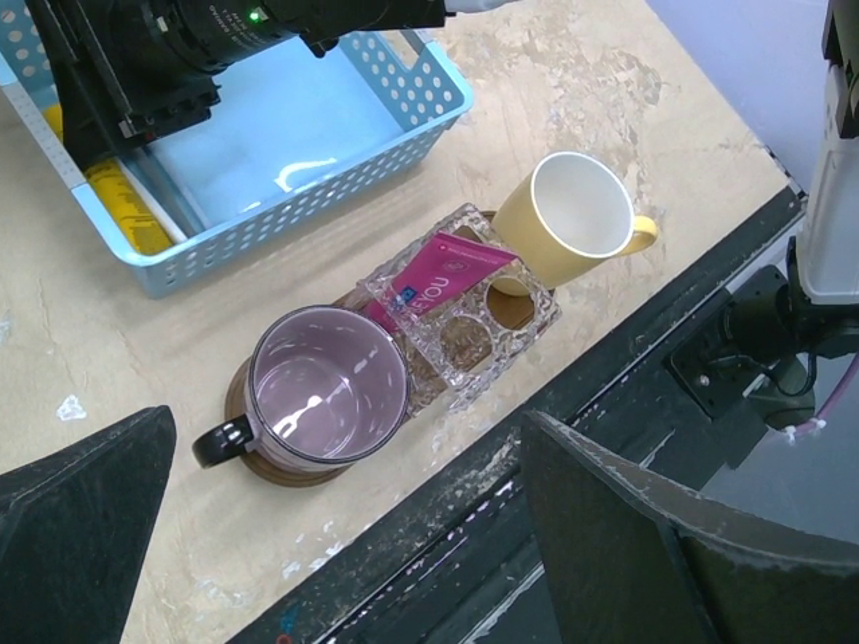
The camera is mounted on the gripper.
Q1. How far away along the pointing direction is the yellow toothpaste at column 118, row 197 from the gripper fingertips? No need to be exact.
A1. Roughly 25cm ahead of the tips.

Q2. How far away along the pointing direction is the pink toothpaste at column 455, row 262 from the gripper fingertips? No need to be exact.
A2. Roughly 15cm ahead of the tips.

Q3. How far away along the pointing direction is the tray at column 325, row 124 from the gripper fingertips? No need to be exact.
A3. Roughly 39cm ahead of the tips.

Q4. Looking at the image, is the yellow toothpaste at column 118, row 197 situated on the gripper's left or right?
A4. Pretty sure it's left.

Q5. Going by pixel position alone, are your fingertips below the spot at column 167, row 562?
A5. No.

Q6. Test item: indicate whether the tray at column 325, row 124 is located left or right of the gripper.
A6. Looks like left.

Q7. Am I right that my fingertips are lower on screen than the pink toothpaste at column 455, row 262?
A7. Yes.

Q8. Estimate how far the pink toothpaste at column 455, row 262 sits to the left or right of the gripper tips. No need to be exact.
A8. Approximately 5cm to the right.

